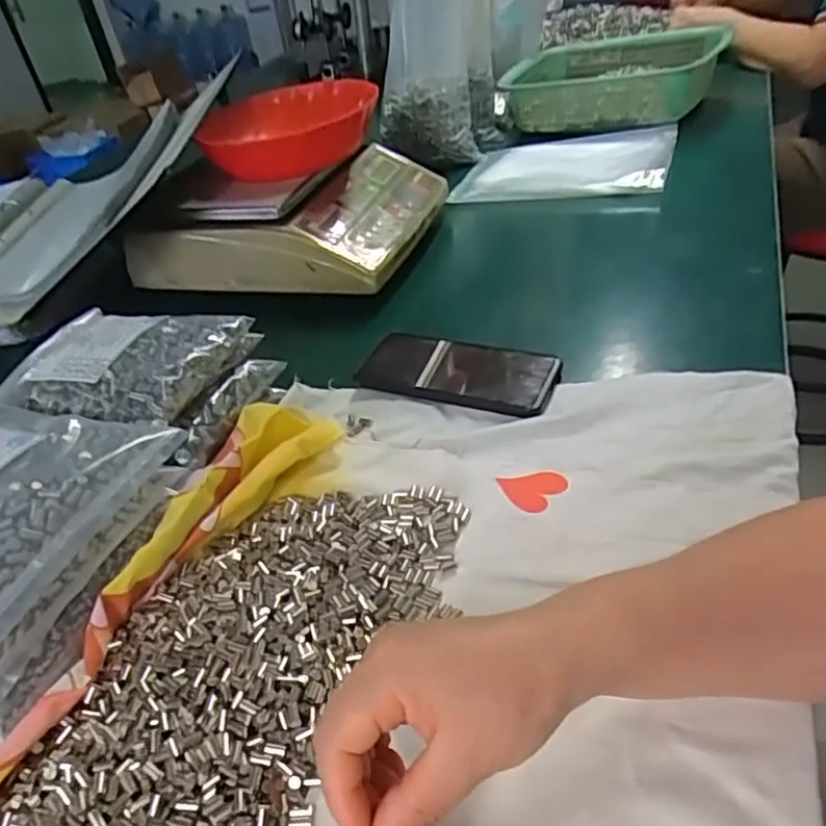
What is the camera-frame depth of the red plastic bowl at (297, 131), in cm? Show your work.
Edge pixels: (195, 140), (376, 102)
Actual size across the view ≈ 21.1 cm
Size in the image = sqrt((376 - 195)^2 + (140 - 102)^2) = 185 px
Focal length ≈ 640 px
Depth = focal length * actual size / size in the image = 640 * 21.1 / 185 = 73.0 cm
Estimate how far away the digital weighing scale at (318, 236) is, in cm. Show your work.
Edge pixels: (135, 287), (445, 178)
Actual size across the view ≈ 40.4 cm
Size in the image = sqrt((445 - 135)^2 + (287 - 178)^2) = 329 px
Depth = focal length * actual size / size in the image = 640 * 40.4 / 329 = 78.6 cm
